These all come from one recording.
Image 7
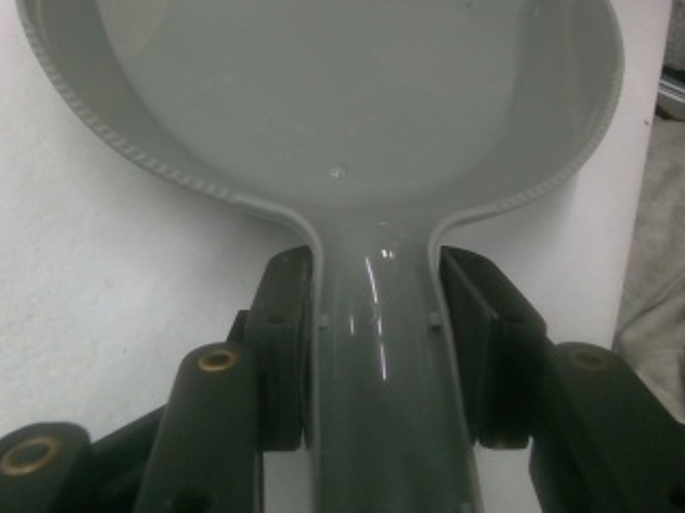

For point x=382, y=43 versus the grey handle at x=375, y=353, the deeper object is point x=382, y=43.
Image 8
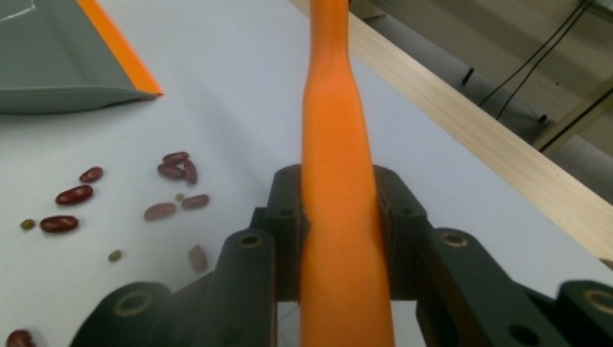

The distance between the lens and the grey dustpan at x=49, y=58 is 8.5 in.
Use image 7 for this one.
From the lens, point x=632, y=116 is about 6.8 in away.
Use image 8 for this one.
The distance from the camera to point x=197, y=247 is 6.2 in.
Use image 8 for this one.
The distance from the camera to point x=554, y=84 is 41.8 in.
